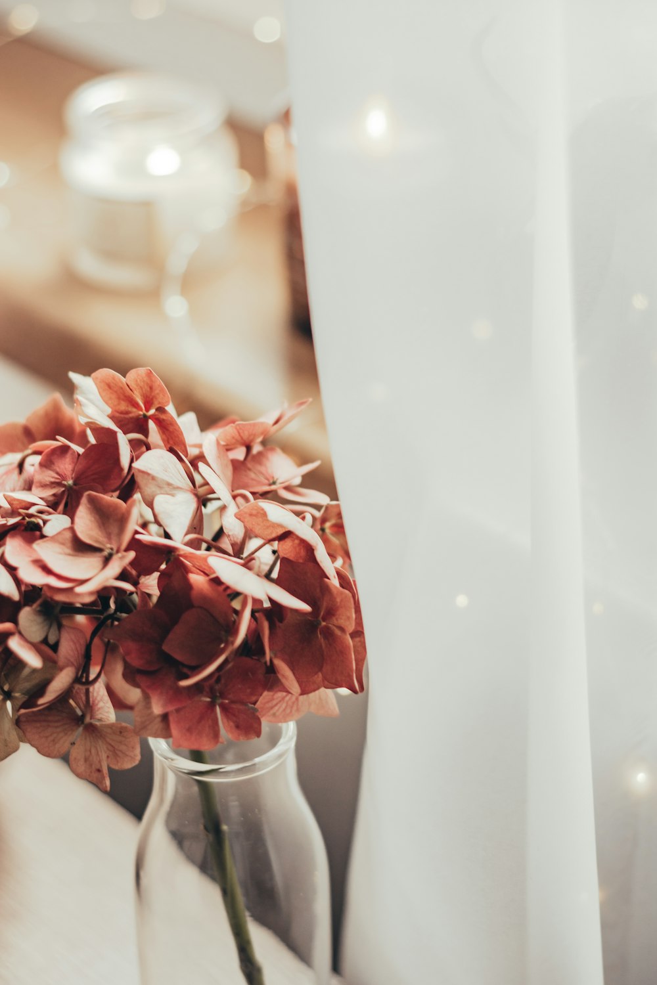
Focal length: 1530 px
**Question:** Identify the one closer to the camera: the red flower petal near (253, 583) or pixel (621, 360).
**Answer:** Pretty sure it's the red flower petal near (253, 583).

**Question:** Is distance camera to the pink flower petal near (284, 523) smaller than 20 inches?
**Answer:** Yep

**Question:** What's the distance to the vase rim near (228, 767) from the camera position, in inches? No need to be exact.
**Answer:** Its depth is about 16 inches.

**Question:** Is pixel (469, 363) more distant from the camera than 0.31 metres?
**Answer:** Yep

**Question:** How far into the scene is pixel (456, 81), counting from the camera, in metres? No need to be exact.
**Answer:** Around 0.40 metres.

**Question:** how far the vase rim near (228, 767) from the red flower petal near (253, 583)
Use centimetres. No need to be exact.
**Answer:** About 7 centimetres, straight-line.

